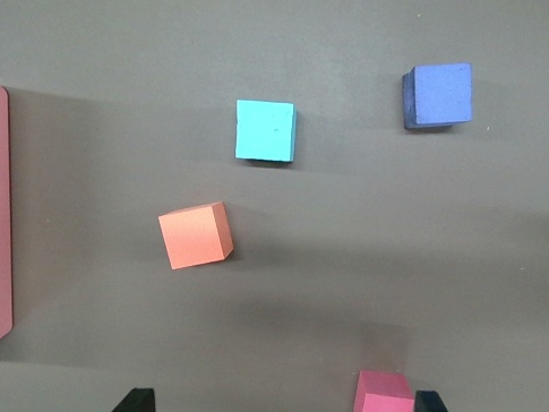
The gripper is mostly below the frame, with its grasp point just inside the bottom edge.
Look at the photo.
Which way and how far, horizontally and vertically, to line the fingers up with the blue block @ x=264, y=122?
left: 0.042 m, up: 0.152 m
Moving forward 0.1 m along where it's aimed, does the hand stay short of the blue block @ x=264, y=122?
yep
